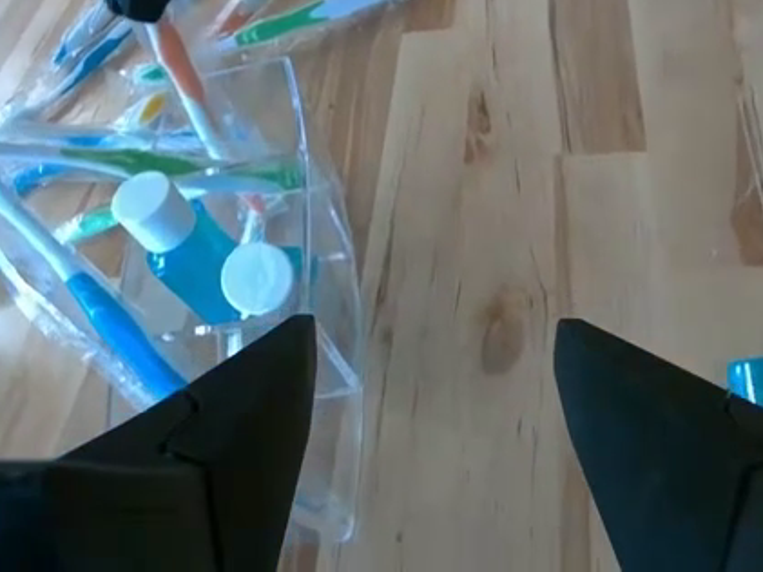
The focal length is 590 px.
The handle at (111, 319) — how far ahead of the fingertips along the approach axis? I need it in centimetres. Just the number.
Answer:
7.3
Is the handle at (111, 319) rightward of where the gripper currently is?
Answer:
No.
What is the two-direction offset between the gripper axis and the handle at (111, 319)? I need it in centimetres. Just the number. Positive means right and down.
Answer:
-9.8, 3.0
